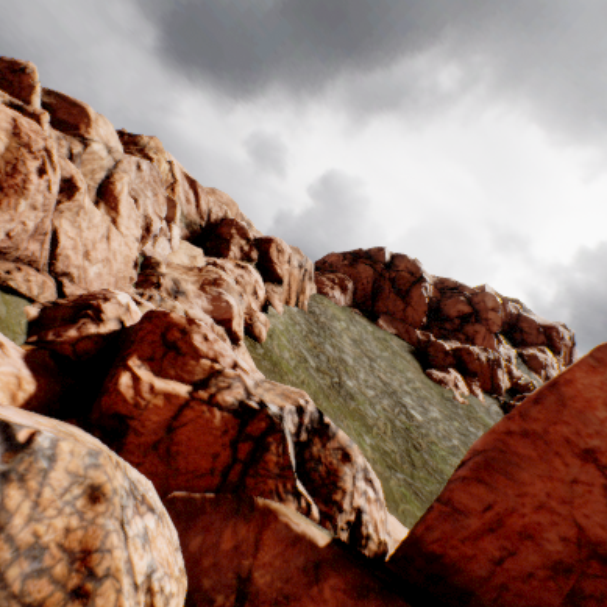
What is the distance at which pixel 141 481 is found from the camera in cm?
974

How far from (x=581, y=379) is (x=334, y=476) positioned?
927cm

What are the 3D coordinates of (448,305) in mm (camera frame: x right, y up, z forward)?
(22473, -110, 77298)

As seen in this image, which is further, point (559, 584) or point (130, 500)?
point (559, 584)

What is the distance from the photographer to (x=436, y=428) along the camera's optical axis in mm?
45824

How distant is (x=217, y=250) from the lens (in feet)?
147

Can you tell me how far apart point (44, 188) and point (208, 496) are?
1266 cm

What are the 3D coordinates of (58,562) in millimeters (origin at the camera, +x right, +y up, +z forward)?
(-3472, -3654, 7342)

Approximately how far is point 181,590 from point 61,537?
3740mm

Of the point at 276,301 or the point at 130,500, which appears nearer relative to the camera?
the point at 130,500

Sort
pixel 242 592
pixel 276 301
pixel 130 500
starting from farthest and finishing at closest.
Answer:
pixel 276 301 > pixel 242 592 > pixel 130 500

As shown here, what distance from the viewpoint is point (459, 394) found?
5836cm

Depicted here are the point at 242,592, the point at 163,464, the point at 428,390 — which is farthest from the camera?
the point at 428,390

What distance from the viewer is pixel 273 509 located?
12.8m

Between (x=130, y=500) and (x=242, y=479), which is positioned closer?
(x=130, y=500)

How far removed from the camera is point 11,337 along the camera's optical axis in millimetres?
16121

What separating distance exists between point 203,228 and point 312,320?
46.1 feet

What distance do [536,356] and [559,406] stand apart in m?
68.1

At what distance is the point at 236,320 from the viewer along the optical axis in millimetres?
32527

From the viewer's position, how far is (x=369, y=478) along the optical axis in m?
18.0

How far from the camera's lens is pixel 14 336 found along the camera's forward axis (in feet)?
53.5

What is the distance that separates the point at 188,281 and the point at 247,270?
36.2ft

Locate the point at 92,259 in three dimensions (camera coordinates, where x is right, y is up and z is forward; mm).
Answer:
(-9433, 1994, 22341)
